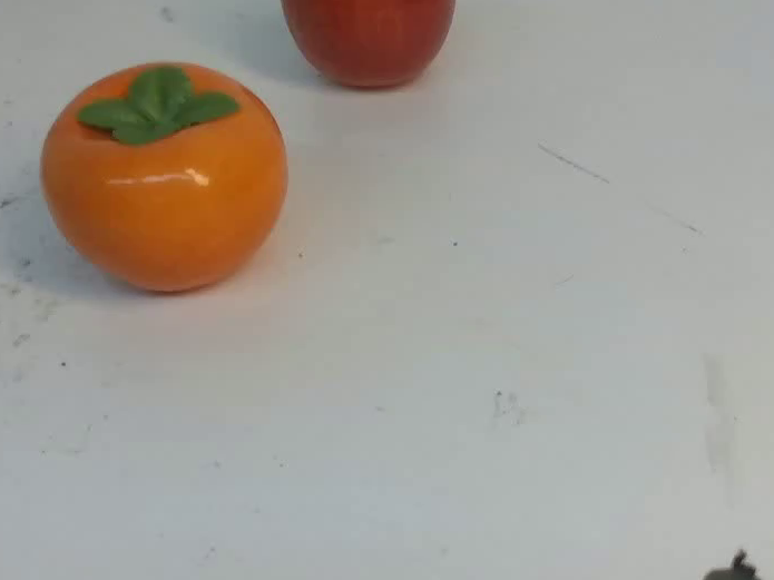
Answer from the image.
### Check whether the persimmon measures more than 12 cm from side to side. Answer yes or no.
no

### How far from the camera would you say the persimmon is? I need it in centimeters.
32.7 cm

